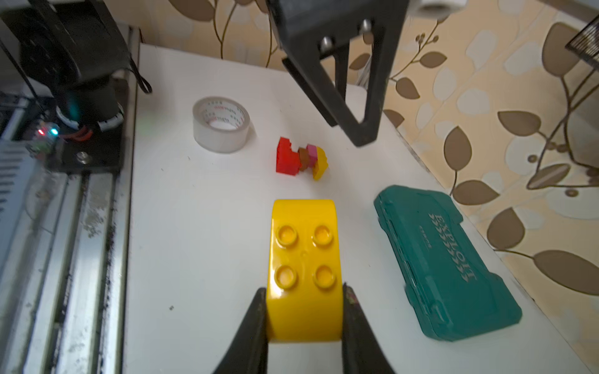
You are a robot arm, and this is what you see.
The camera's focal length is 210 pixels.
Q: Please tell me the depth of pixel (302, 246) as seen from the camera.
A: 4in, roughly.
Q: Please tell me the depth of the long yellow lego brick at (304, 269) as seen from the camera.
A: 4in, roughly.
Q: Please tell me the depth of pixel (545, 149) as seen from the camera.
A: 18in, roughly.
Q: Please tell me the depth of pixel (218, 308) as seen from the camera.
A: 10in, roughly.
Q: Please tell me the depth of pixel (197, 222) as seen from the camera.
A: 12in, roughly.
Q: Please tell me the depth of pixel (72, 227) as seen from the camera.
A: 10in, roughly.
